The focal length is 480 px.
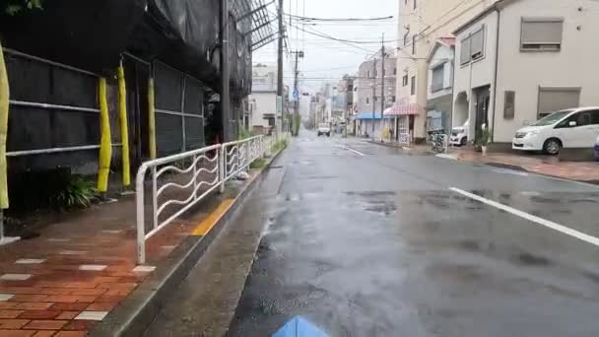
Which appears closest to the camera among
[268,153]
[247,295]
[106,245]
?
[247,295]

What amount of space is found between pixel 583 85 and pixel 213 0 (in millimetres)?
18675

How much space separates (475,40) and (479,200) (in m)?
18.3

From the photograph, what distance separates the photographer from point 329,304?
3674 mm

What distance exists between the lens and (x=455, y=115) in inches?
1117

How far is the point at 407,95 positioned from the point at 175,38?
113ft

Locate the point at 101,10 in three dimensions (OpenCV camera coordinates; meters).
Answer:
(-2.03, -1.62, 4.95)

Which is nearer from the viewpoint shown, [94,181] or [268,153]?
[94,181]

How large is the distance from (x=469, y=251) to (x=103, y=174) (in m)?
4.38

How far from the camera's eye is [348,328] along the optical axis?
10.7 ft

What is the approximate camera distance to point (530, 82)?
21.8 meters

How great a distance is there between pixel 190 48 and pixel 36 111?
13.4ft

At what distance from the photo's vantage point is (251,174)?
11.8m

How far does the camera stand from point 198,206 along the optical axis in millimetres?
7195

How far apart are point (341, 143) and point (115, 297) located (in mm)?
35271

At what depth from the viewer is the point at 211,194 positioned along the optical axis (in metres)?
8.30

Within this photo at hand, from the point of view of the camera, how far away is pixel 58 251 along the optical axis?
4.52 metres

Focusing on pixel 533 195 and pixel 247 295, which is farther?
pixel 533 195

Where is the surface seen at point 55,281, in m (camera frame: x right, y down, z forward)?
(-1.87, 0.86, 3.70)

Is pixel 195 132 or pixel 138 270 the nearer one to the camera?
pixel 138 270

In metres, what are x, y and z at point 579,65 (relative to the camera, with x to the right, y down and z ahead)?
(12.63, -4.64, 21.73)

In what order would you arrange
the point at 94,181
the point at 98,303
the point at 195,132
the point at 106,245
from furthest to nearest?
the point at 195,132 > the point at 94,181 > the point at 106,245 > the point at 98,303

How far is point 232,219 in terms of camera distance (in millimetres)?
7078
